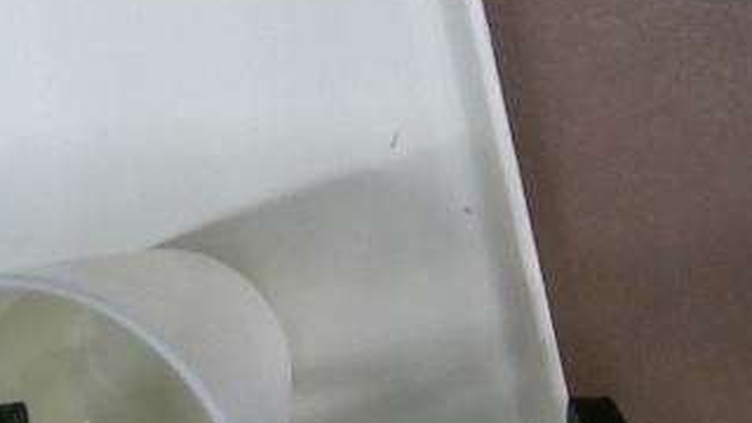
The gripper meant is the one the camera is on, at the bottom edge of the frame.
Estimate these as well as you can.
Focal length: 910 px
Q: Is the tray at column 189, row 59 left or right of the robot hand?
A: Left.
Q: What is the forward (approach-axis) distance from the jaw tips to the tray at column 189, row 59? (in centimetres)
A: Approximately 5.7 cm.
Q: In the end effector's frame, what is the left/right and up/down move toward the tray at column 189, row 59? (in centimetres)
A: Left by 2.8 cm, then up by 5.9 cm.
